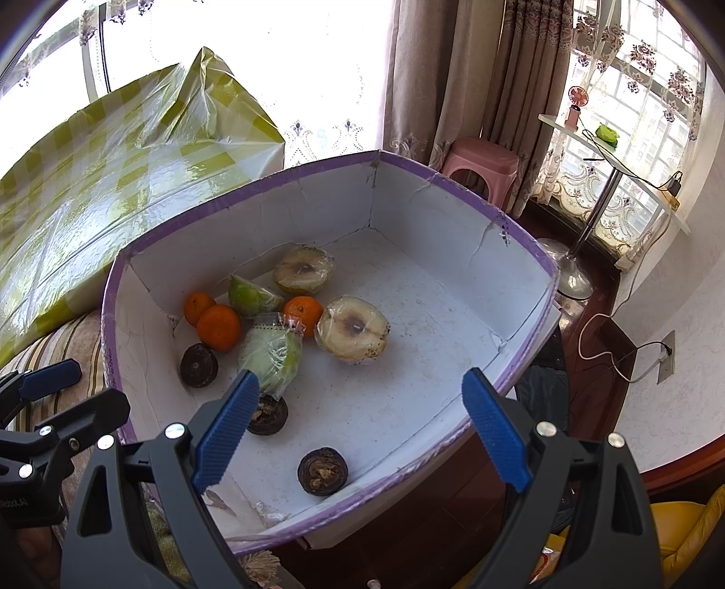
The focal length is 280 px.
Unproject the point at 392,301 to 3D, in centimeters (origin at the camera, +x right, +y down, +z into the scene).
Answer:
(3.3, 0.4, 29.8)

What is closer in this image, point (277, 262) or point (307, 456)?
point (307, 456)

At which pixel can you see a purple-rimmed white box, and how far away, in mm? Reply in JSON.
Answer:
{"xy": [458, 191], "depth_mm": 252}

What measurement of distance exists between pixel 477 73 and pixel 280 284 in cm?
120.5

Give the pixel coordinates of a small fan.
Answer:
[576, 102]

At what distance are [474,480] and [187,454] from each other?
84.1 cm

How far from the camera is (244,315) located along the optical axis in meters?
0.243

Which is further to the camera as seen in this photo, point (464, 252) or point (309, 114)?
point (309, 114)

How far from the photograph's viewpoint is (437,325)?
0.281 metres

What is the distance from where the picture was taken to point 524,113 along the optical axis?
0.936 metres

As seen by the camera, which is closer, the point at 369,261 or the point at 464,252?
the point at 464,252

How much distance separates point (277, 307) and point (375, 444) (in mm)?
151

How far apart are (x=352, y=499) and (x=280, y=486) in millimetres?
126

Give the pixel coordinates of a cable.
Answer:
[664,354]

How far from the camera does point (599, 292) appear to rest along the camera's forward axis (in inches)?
43.96

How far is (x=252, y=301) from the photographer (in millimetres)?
237

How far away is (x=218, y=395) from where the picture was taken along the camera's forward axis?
0.220m

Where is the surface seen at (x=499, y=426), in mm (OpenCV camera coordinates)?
(44, 41, 75)

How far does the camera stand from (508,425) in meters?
0.071

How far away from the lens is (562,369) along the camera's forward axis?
81.6 cm

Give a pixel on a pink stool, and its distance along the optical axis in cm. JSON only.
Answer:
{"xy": [479, 166], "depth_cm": 90.6}

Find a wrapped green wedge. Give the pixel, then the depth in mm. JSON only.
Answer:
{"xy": [253, 296], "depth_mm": 236}
